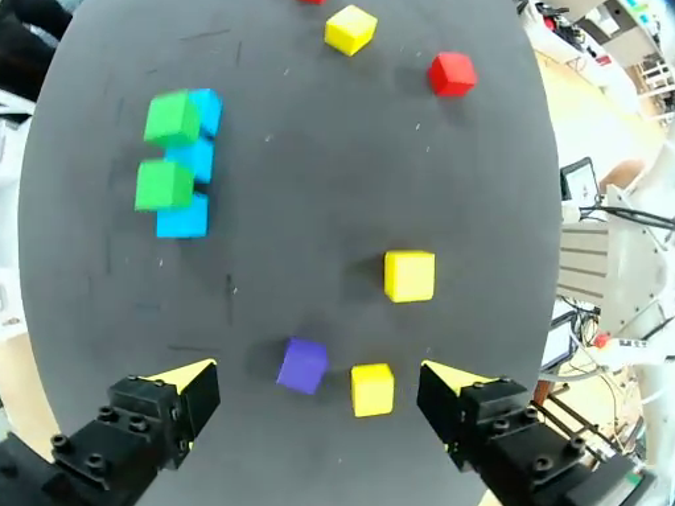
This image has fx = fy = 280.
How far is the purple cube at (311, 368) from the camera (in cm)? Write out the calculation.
True size ≈ 3.2 cm
Edge pixels: (284, 360), (326, 373)
Size in pixels = sqrt((326 - 284)^2 + (373 - 360)^2) = 44 px
Depth = focal length * true size / size in pixels = 280 * 3.2 / 44 = 20.4 cm
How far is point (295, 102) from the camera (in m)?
0.202
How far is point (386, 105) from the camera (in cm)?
20.2
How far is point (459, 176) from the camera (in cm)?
20.7
